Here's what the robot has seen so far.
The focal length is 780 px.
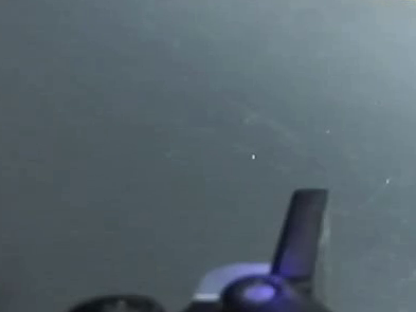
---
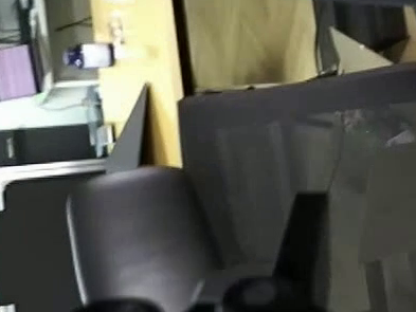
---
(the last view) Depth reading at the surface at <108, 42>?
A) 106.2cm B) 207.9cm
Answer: B
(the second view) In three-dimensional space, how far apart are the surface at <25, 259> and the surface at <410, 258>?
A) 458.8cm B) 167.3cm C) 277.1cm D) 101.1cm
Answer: B
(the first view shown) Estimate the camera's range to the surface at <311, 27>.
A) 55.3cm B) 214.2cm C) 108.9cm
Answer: A
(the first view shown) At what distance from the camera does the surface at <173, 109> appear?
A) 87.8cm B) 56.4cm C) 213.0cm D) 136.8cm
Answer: B
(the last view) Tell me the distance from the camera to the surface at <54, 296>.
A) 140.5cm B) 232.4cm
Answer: B
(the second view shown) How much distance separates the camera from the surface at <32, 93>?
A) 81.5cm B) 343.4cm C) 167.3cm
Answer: B
